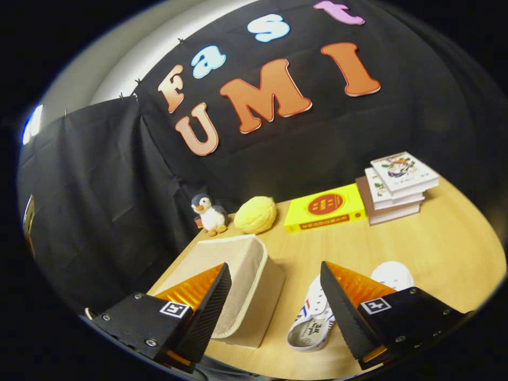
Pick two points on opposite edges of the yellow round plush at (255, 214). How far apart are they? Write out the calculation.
Real size ≈ 14.6 cm
Edges: (235, 214), (276, 214)
Apparent size = 276 - 235 = 41 px
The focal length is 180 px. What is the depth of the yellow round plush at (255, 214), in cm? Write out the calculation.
Distance = focal length * real size / apparent size = 180 * 14.6 / 41 = 64.1 cm
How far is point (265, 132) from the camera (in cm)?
77.3
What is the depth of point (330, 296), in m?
0.103
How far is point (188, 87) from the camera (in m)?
0.736
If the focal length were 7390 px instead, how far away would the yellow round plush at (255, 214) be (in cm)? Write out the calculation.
Distance = focal length * real size / apparent size = 7390 * 14.6 / 41 = 2631.6 cm
